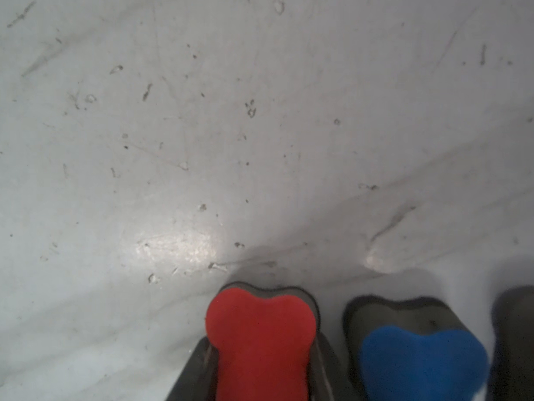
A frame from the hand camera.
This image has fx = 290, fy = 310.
From the fingertips, the distance to the blue eraser @ (419,365) comes to 46 mm.
The TCP reaches the red eraser @ (261,319) after a tool-frame translation of 1 mm left, 15 mm up and 2 mm back.
